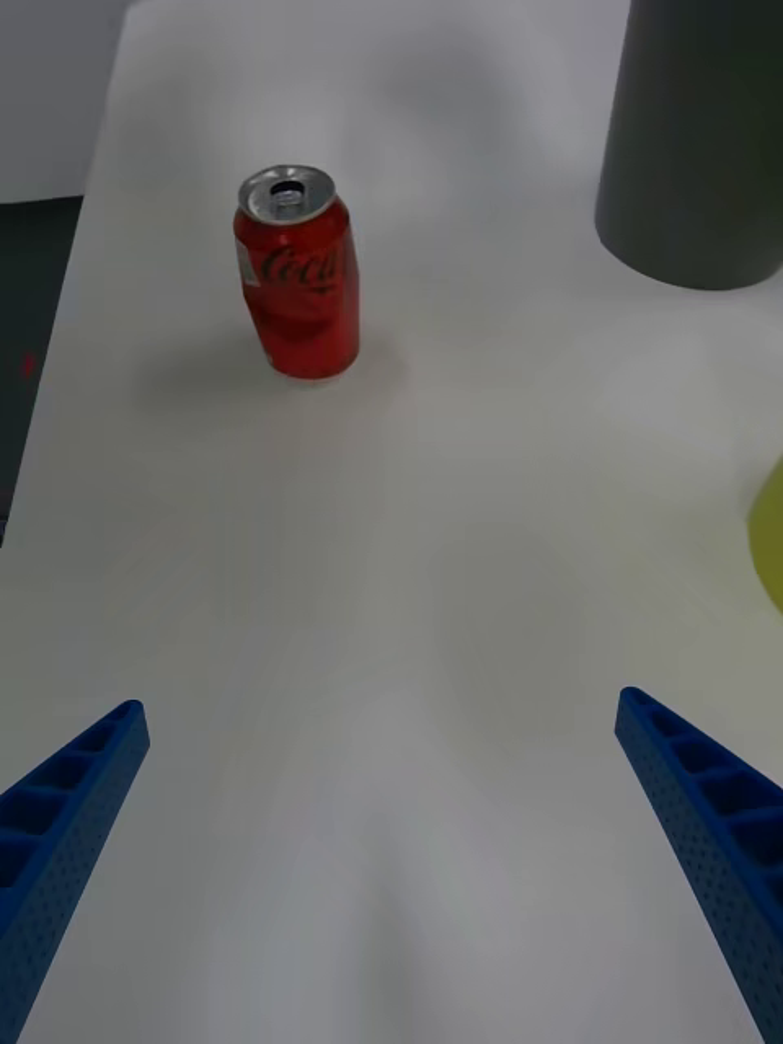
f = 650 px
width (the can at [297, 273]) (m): 0.069
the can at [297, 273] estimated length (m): 0.127
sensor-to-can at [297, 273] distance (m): 0.357
